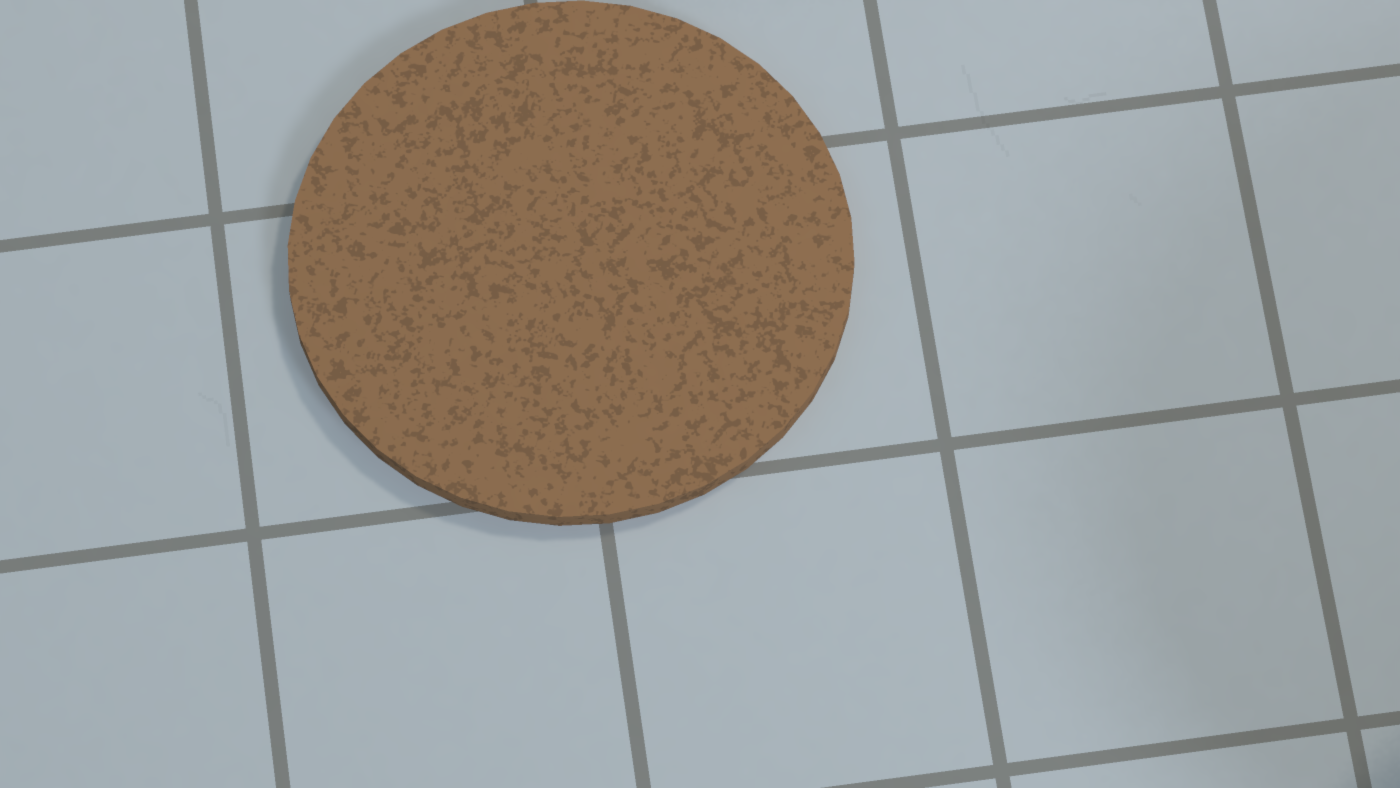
[request] How far from the camera would you say the coaster at pixel (x=571, y=263) is? In inches, please. Return JSON.
[reply] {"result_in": 37.2}
[request] How far is the spot at (x=489, y=429) from where the picture was taken? In inches, please. Return JSON.
[reply] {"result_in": 36.7}
[request] Measure the straight-line distance from the spot at (x=717, y=315) to the coaster at pixel (x=571, y=263). In inches, please. Return JSON.
[reply] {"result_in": 1.0}
[request] please estimate depth for the spot at (x=109, y=134)
In inches, please. Return JSON.
[reply] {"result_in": 37.8}
[request] For this image, determine the depth of the spot at (x=604, y=21). In inches, please. Return JSON.
[reply] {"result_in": 37.9}
